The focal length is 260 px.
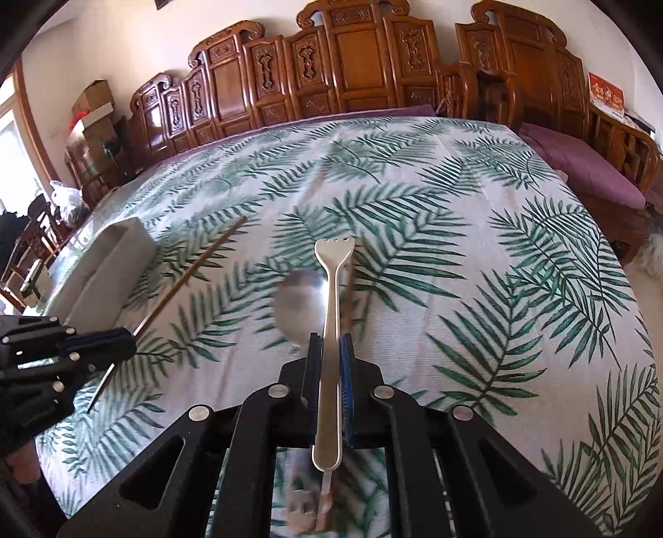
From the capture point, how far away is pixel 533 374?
0.108 m

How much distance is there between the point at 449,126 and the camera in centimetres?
38.2

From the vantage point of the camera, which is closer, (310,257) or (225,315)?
(225,315)

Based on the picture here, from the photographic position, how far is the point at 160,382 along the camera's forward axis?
152 millimetres

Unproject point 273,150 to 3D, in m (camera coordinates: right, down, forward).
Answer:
(-0.106, -0.243, 0.426)

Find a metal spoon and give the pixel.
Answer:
(296,298)

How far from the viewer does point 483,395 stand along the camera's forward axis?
4.37 inches

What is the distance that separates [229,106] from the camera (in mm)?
1079

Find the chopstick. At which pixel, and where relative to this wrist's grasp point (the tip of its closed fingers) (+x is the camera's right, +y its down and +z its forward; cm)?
(190,268), offset (-14.4, -4.8, 10.6)

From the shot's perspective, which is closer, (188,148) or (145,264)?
(145,264)

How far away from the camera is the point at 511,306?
0.141 m

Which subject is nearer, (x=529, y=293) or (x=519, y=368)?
(x=519, y=368)

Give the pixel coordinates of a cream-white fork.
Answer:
(332, 282)

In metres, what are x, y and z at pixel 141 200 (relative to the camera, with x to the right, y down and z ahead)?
(-0.454, -0.192, 0.471)

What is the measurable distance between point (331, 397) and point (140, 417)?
157 mm

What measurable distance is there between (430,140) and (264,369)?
39.2 cm

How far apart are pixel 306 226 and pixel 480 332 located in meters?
0.173

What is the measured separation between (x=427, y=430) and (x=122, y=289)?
0.310 metres

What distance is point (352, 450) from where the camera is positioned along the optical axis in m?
0.109

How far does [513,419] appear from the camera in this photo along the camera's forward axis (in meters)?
0.096
